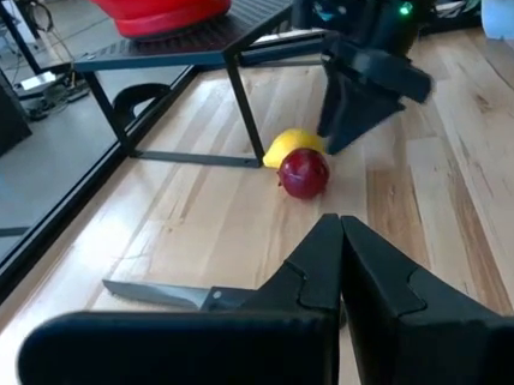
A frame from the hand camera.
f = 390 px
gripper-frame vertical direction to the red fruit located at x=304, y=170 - down
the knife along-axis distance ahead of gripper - 137 millimetres
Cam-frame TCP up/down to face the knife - down
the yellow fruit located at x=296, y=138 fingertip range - 303 millimetres
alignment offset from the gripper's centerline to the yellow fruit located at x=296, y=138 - 21 millimetres to the left / 50 millimetres down
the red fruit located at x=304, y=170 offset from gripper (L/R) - 12 millimetres to the left
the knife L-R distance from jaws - 76 millimetres to the left
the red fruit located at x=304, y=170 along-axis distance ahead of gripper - 240 millimetres
